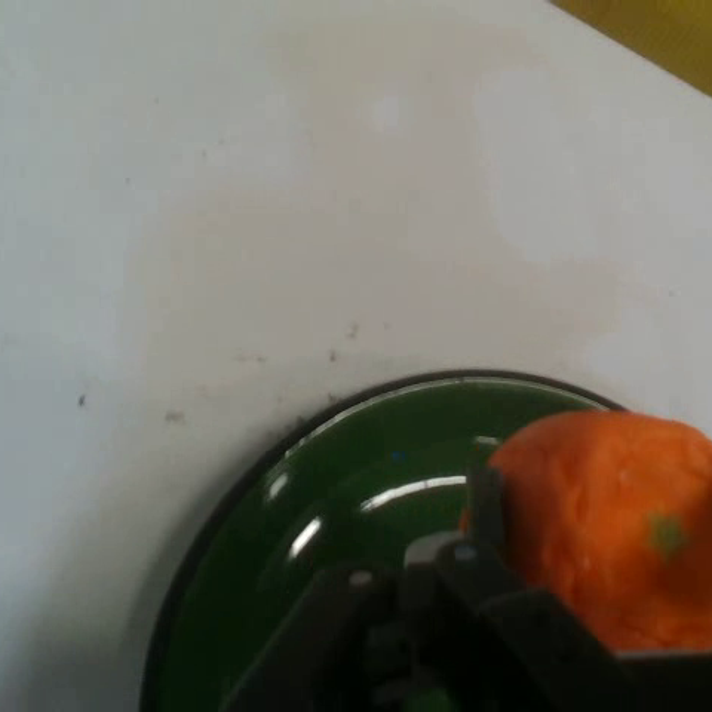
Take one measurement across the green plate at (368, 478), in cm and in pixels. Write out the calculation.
Actual span ≈ 15.6 cm
Opposite edges: (150, 650), (516, 374)
Apparent span = √((516 − 150)² + (650 − 374)²) = 458 px
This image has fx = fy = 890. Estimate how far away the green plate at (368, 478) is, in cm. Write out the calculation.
Depth = focal length × actual span / apparent span = 890 × 15.6 / 458 = 30.3 cm
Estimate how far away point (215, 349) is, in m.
0.326
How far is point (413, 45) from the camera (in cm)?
40.7
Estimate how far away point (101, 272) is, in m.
0.322
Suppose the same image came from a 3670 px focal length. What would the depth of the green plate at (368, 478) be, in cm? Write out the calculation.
Depth = focal length × actual span / apparent span = 3670 × 15.6 / 458 = 125.0 cm
